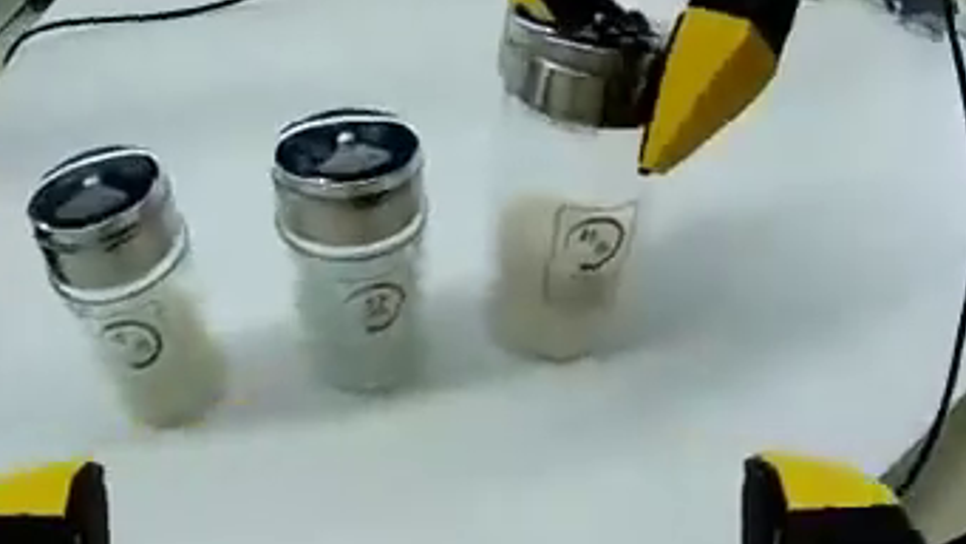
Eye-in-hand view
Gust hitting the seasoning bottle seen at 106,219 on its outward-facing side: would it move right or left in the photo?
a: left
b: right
b
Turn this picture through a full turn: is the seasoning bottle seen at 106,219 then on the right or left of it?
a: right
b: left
b
